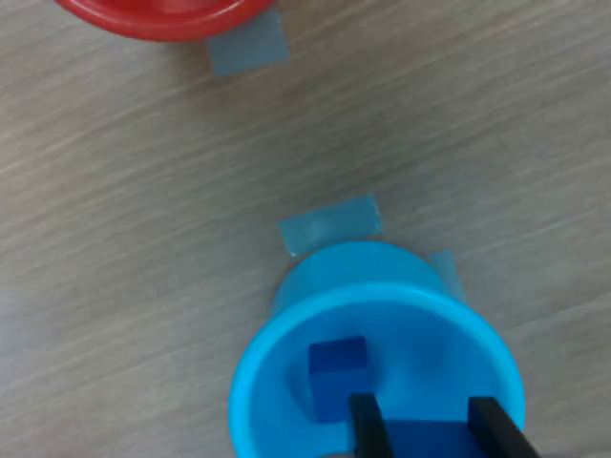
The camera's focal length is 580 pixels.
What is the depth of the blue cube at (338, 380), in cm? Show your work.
Actual span: about 2.7 cm
Edge pixels: (309, 385), (372, 375)
Apparent span = sqrt((372 - 309)^2 + (385 - 375)^2) = 64 px
Depth = focal length * actual span / apparent span = 580 * 2.7 / 64 = 24.5 cm
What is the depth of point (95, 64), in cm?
24.1
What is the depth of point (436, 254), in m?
0.26
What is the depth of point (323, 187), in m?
0.25
